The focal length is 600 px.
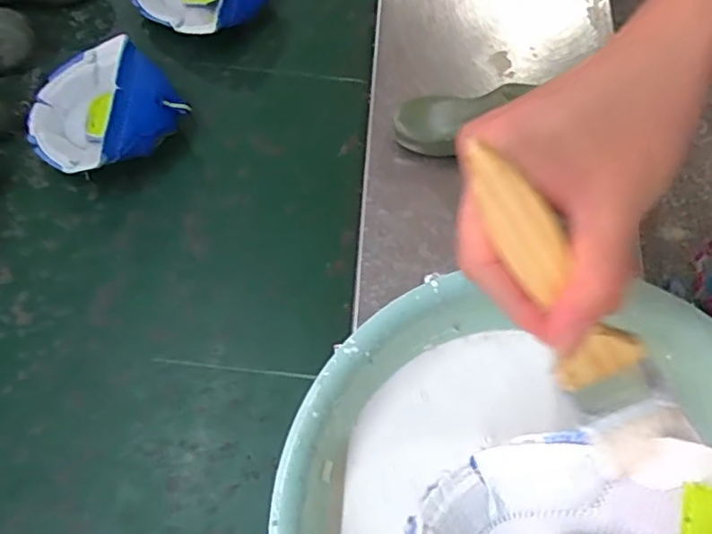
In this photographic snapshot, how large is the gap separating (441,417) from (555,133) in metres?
0.25

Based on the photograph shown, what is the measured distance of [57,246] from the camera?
0.53 metres

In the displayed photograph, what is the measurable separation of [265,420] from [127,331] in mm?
139

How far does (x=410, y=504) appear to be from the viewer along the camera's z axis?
0.39m

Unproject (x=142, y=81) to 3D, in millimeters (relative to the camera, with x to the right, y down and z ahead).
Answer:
(-188, -163, 529)

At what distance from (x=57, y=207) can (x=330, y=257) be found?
0.824 ft

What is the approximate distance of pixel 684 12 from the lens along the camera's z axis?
0.733ft

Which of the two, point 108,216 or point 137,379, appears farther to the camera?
point 108,216

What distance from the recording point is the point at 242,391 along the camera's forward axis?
49.0 centimetres

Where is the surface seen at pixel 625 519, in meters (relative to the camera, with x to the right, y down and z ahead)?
(0.111, 0.104, 0.249)

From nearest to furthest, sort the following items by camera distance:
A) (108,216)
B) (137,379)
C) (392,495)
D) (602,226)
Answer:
(602,226) → (392,495) → (137,379) → (108,216)

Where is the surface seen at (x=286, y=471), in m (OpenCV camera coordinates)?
(-0.038, 0.113, 0.334)

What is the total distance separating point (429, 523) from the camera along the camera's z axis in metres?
0.27

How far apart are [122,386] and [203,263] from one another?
0.12 meters

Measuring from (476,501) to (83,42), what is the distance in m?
0.59

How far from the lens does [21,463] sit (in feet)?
1.50

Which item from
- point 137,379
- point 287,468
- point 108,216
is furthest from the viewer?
point 108,216

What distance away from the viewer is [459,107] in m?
0.54

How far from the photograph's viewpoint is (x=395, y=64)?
60.0cm

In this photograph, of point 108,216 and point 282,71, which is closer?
point 108,216

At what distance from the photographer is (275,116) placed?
0.60 meters

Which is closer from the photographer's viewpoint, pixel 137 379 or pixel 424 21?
pixel 137 379

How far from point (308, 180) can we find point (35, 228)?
248mm
